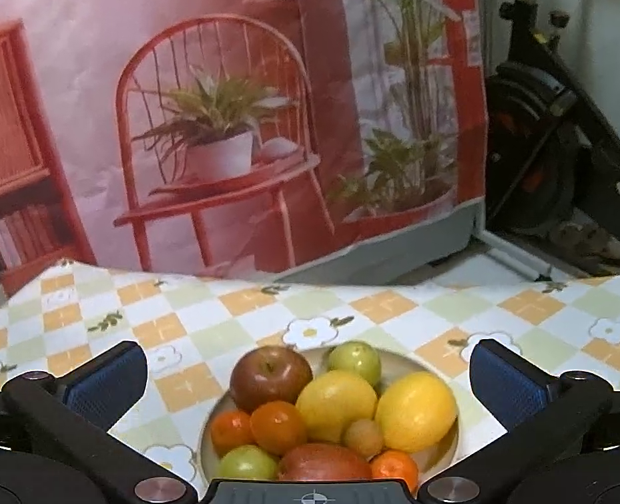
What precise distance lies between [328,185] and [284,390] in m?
0.81

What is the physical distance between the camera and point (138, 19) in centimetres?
81.2

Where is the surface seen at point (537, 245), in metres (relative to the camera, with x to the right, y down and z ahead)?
(0.668, -0.012, 1.358)

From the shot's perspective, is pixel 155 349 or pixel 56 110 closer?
pixel 155 349

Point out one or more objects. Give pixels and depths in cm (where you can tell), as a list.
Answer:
- table [598,314]: 44.0 cm
- red apple [270,378]: 37.1 cm
- round plate [404,364]
- printed backdrop [197,27]: 86.9 cm

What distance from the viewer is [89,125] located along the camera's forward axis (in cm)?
85.0

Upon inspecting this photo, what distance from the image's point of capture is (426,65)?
3.683 ft

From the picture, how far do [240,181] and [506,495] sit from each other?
100.8cm

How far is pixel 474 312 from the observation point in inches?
19.20

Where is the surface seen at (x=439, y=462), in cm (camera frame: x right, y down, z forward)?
(9.1, 15.0, 32.3)

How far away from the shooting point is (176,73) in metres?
0.89

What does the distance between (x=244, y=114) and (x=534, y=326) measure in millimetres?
731

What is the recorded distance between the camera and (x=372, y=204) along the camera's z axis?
47.58 inches

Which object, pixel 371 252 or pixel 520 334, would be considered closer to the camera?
pixel 520 334

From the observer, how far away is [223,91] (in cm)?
94.4

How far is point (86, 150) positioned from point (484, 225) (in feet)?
3.68

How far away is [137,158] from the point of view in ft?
3.02

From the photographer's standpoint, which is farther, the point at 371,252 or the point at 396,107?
the point at 371,252
